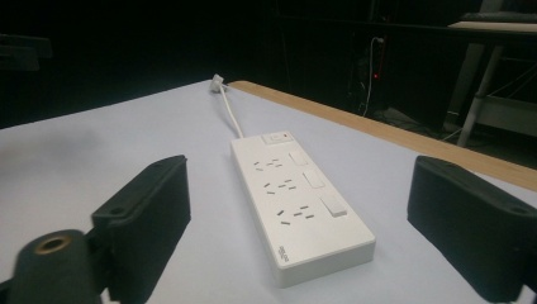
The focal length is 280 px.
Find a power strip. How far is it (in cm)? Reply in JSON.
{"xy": [318, 237], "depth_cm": 22.6}
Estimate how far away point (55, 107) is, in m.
0.570
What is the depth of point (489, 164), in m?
0.385
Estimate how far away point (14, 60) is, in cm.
29.5
